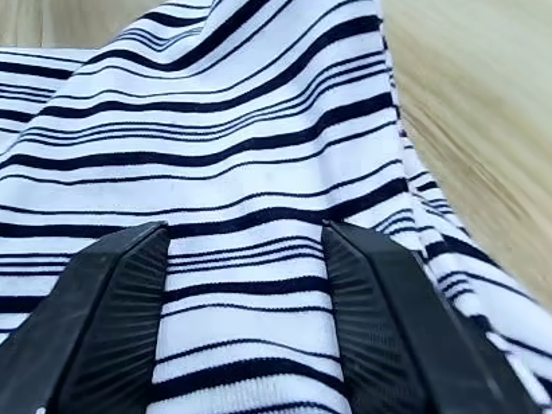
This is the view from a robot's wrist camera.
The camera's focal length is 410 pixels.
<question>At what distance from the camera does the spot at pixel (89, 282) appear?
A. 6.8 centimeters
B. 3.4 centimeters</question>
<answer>A</answer>
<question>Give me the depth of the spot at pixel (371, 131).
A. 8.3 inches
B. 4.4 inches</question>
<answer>B</answer>
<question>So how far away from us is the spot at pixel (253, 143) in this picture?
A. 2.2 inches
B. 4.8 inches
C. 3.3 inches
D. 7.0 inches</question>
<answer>B</answer>
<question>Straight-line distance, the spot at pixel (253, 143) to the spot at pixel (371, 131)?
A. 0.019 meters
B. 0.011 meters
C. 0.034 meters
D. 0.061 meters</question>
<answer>C</answer>
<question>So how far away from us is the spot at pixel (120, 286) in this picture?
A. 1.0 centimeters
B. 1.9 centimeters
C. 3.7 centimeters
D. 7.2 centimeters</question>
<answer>D</answer>
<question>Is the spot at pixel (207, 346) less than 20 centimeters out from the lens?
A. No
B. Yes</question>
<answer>B</answer>
